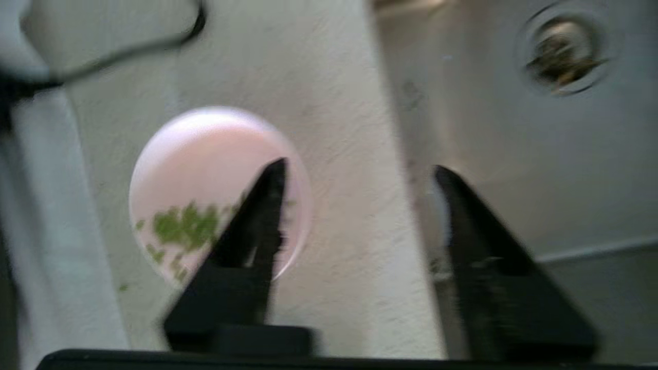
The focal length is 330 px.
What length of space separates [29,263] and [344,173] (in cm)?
27.9

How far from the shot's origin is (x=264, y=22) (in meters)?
0.26

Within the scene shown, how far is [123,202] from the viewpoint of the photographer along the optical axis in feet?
0.91

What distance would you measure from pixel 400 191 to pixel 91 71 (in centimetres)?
27.1

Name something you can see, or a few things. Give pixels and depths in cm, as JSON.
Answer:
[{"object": "bowl", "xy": [205, 169], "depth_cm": 25.2}]

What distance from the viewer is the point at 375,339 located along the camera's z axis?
26.1 centimetres

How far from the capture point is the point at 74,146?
279 millimetres

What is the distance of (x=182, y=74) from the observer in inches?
10.52

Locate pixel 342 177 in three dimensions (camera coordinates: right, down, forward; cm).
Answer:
(0.9, -0.6, 26.2)

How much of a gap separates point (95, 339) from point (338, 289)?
0.710 ft

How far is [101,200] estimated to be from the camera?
0.921 ft

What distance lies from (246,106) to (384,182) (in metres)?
0.12

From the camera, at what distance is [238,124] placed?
0.24 m

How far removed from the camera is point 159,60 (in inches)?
10.54

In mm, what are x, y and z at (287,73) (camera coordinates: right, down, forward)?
(-35, -88, 262)
